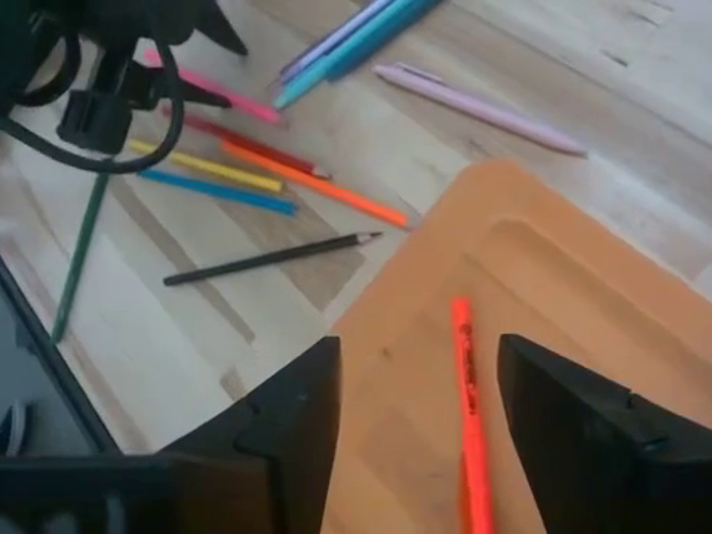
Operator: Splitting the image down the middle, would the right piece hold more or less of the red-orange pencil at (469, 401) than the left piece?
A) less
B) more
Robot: B) more
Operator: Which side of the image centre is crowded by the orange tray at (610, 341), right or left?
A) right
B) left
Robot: A) right
